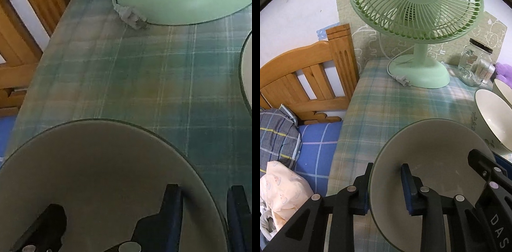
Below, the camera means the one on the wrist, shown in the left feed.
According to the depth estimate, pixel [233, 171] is 17.7 cm from the camera.
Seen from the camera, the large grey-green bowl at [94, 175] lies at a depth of 15.0 cm.
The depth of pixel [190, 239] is 11.1 cm.
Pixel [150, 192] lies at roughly 13.4 cm from the camera.
